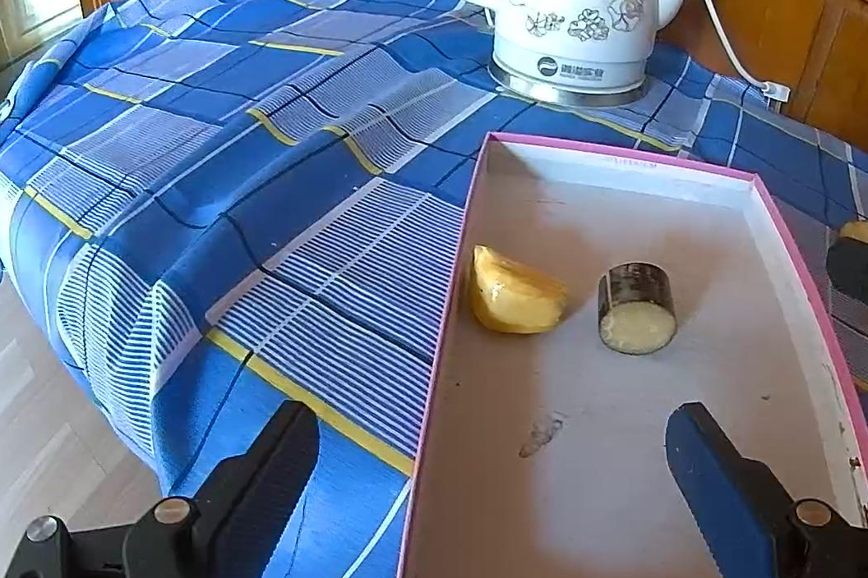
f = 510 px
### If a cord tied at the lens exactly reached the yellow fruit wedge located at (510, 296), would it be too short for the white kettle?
Yes

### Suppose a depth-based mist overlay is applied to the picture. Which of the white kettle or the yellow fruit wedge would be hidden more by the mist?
The white kettle

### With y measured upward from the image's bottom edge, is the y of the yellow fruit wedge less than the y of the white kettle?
Yes

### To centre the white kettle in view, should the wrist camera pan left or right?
Right

